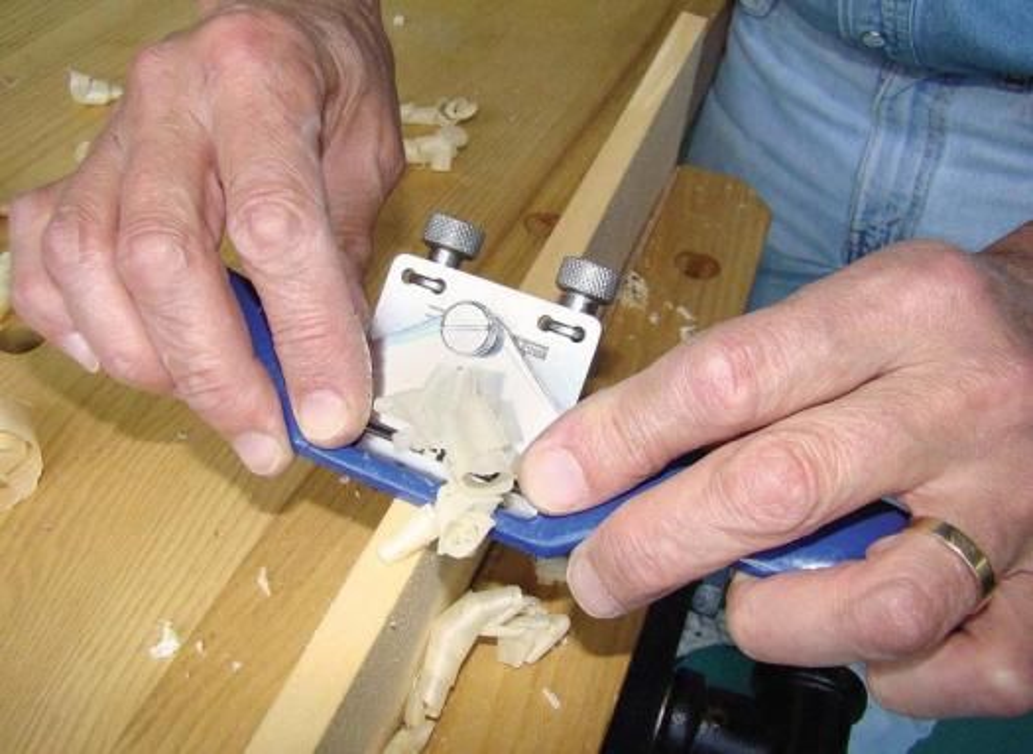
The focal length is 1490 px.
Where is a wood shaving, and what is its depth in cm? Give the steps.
Position in the image: (465, 461)
Opposite edges: (451, 556), (455, 367)
Apparent size = sqrt((455 - 451)^2 + (556 - 367)^2) = 189 px
Actual size: about 5.6 cm
Depth = focal length * actual size / apparent size = 1490 * 5.6 / 189 = 44.1 cm
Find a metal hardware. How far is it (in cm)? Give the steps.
Position in the image: (587, 284)
Opposite edges: (559, 272), (614, 298)
Apparent size = sqrt((614 - 559)^2 + (298 - 272)^2) = 61 px
Actual size: about 2.0 cm
Depth = focal length * actual size / apparent size = 1490 * 2.0 / 61 = 48.9 cm
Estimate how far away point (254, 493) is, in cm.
51.7
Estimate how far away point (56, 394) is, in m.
0.535
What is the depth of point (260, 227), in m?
0.440
